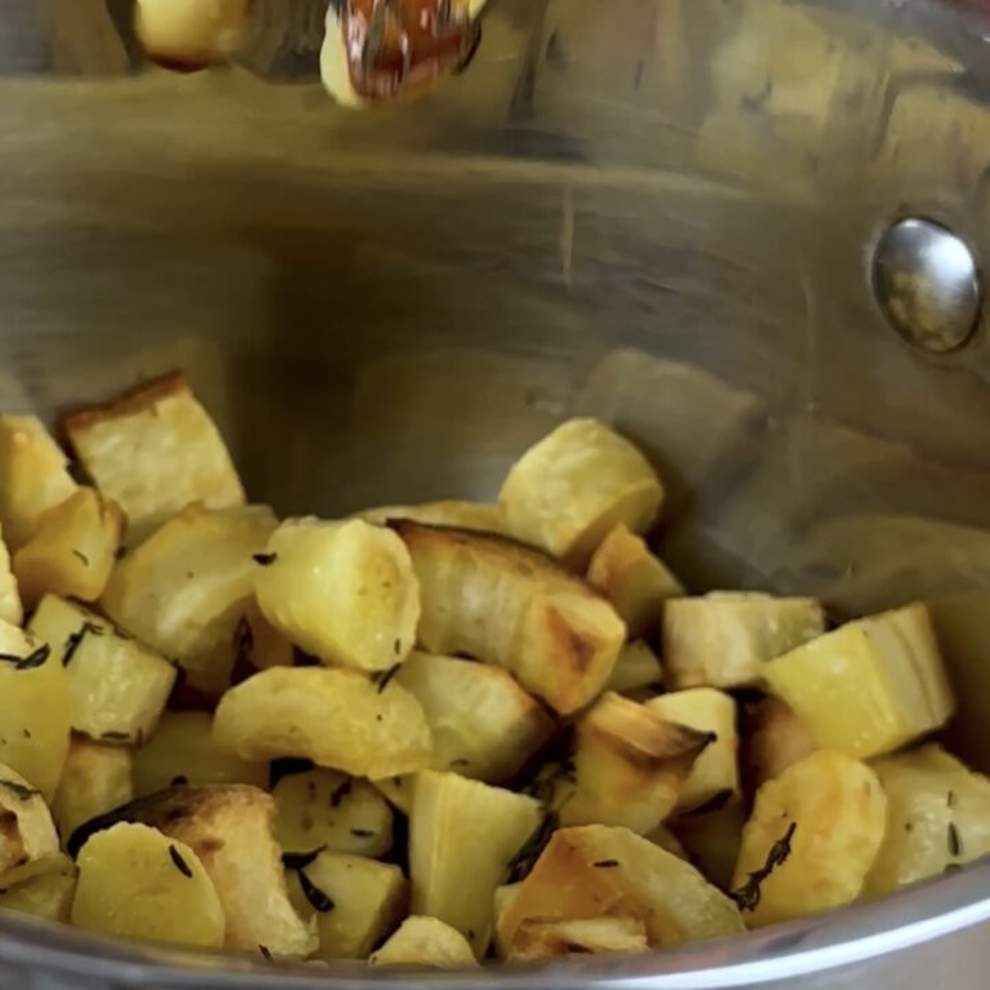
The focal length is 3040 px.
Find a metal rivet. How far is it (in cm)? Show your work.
Pixel: (927, 284)
Endpoints: (902, 221), (953, 350)
Size in the image = √((953 − 902)² + (350 − 221)²) = 139 px
Physical size ≈ 1.5 cm
Distance from the camera = focal length × physical size ÷ size in the image = 3040 × 1.5 ÷ 139 = 32.8 cm
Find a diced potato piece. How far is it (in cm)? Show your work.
Pixel: (619, 887)
Endpoints: (526, 879), (738, 910)
Size in the image = √((738 − 526)² + (910 − 879)²) = 214 px
Physical size ≈ 2.1 cm
Distance from the camera = focal length × physical size ÷ size in the image = 3040 × 2.1 ÷ 214 = 29.8 cm
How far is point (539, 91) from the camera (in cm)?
34.8
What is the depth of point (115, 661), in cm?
33.2
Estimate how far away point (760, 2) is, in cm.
33.5
